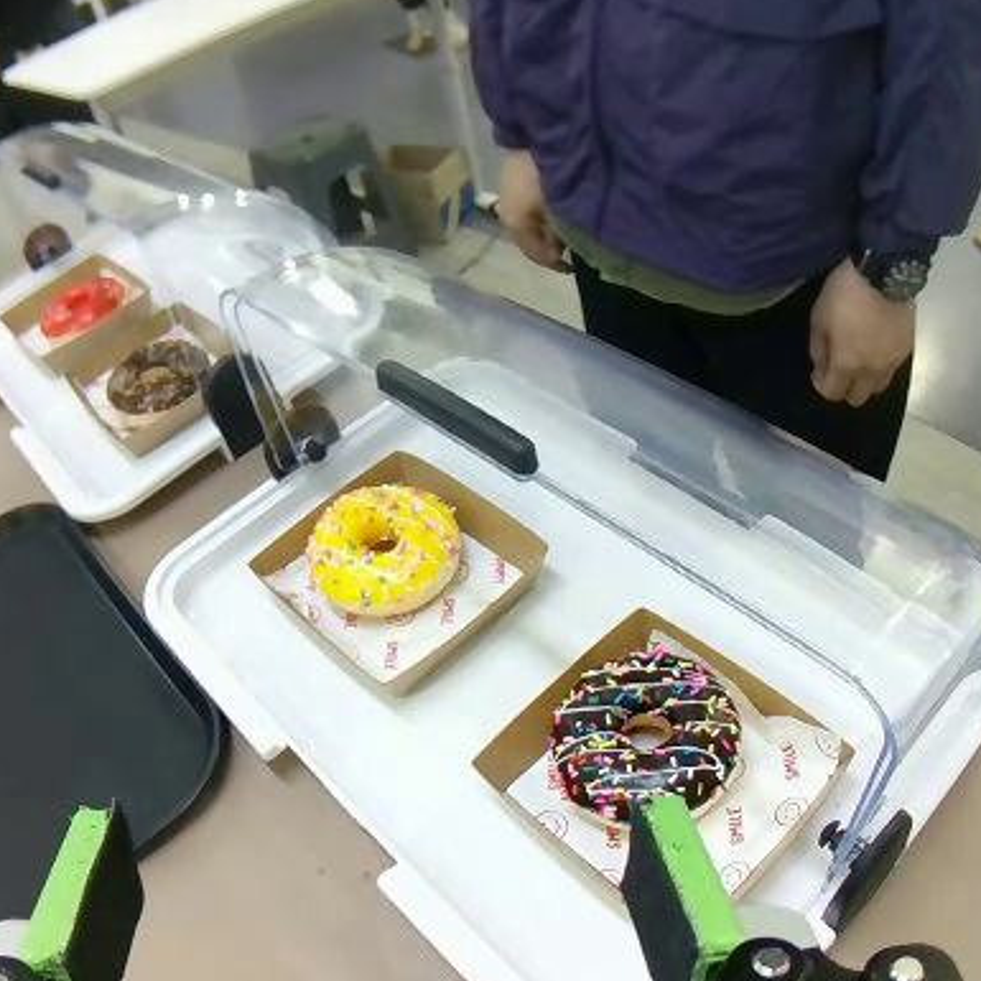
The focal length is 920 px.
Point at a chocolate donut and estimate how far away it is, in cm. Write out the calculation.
Pixel: (656, 691)
Endpoints: (550, 748), (737, 721)
Apparent span = √((737 - 550)² + (748 - 721)²) = 189 px
True span ≈ 9.2 cm
Depth = focal length × true span / apparent span = 920 × 9.2 / 189 = 44.8 cm
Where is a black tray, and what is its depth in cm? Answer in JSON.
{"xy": [11, 696], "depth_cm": 57.7}
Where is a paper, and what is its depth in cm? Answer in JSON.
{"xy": [383, 645], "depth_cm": 53.2}
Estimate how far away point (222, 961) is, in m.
0.430
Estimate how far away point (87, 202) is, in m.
0.660
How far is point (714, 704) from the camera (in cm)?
42.9
